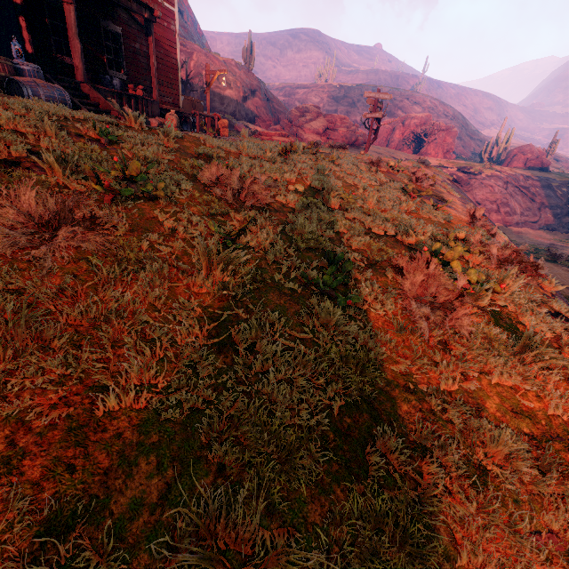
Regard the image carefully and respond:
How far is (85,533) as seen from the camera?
4.44ft

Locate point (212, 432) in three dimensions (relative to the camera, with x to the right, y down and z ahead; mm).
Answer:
(-475, 982, 1887)

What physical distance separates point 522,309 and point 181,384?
4828 mm

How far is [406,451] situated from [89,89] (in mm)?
11412

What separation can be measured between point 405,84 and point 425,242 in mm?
88112

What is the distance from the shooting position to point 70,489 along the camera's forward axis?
4.73 ft

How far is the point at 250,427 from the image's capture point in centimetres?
184

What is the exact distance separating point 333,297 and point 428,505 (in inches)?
77.0

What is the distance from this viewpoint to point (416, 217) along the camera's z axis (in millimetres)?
7320

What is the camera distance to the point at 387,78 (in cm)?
7275

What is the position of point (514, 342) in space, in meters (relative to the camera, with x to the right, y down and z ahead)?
(2.96, 0.75, 3.66)

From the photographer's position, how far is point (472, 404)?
2.76 metres

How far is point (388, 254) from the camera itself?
4.66 metres

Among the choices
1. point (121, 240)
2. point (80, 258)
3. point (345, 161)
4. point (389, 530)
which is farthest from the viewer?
point (345, 161)

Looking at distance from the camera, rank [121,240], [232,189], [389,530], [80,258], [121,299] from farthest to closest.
[232,189]
[121,240]
[80,258]
[121,299]
[389,530]

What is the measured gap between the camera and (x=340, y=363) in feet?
8.21

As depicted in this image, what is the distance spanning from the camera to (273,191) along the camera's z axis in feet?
19.1

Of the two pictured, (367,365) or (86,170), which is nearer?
(367,365)

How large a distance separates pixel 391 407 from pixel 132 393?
2.03 meters

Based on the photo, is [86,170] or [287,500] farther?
[86,170]

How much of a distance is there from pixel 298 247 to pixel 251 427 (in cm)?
281

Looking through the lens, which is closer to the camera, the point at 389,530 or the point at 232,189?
the point at 389,530

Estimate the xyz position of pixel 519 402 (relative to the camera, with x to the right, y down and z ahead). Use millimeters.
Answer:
(2413, 1209, 2920)
